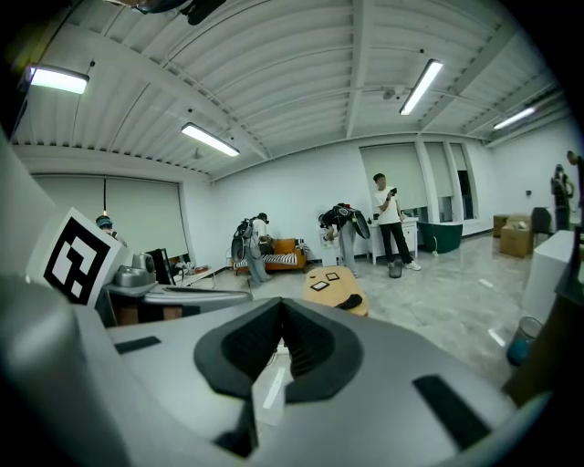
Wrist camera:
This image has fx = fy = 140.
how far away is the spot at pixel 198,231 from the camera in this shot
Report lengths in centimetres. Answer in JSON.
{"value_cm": 303.5}
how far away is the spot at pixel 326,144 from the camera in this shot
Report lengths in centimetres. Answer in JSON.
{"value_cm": 272.4}
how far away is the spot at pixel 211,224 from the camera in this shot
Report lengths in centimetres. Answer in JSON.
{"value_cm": 341.9}
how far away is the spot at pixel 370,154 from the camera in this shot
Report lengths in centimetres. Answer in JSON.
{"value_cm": 260.6}
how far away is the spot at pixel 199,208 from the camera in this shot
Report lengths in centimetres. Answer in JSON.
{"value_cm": 310.7}
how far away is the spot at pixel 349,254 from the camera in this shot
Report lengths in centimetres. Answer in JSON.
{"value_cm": 201.7}
